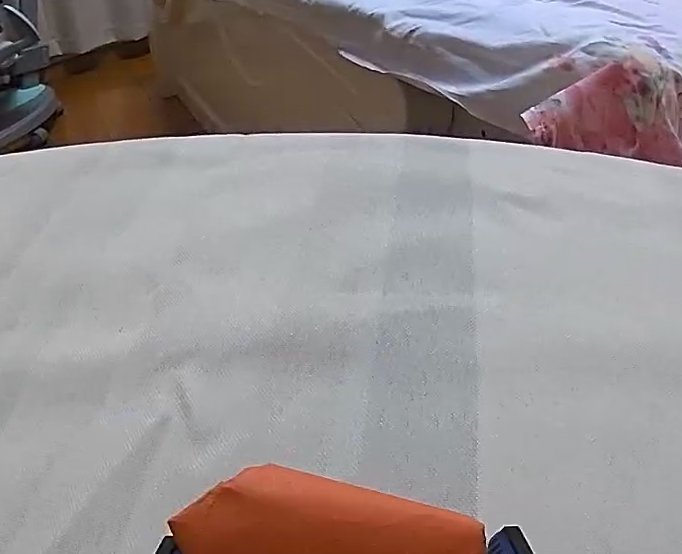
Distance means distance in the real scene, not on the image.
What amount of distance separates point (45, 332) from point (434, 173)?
0.170 m

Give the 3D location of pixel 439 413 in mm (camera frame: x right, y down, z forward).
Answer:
(27, 36, 162)

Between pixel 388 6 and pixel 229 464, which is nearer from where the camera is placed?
pixel 229 464

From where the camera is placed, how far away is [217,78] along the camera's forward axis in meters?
1.485

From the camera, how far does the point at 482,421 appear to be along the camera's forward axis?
0.159 meters

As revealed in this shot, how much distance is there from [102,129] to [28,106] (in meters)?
0.278

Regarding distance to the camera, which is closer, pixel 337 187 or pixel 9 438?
pixel 9 438

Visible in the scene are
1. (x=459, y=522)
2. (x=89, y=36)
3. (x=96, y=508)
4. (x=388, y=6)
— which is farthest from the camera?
(x=89, y=36)

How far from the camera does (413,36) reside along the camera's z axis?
1.981ft

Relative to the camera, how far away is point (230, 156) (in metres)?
0.282

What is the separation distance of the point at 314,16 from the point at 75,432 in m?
0.733

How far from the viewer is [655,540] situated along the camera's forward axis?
12.8 cm

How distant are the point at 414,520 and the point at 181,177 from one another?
0.207 meters

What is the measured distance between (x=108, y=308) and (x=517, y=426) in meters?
0.137

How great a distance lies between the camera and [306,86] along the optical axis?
35.96 inches

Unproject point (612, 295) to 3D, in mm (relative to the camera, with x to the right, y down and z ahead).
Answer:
(95, 3, 201)

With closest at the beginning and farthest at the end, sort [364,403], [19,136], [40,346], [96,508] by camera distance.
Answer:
[96,508] < [364,403] < [40,346] < [19,136]

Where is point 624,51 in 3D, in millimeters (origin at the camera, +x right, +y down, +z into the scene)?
(205, -175, 401)

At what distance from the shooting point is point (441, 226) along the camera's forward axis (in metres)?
0.232

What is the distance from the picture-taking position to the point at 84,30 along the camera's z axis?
7.701 ft

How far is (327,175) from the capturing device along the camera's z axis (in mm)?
265

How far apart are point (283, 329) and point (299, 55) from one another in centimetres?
77.7

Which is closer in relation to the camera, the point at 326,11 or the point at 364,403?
the point at 364,403
